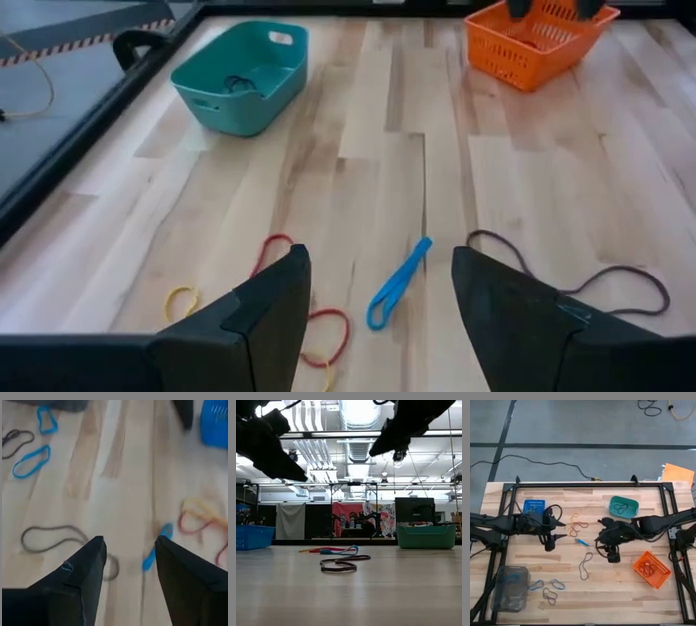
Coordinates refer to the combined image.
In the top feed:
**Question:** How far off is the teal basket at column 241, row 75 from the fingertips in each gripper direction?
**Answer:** left: 151 millimetres, up: 51 millimetres, forward: 378 millimetres

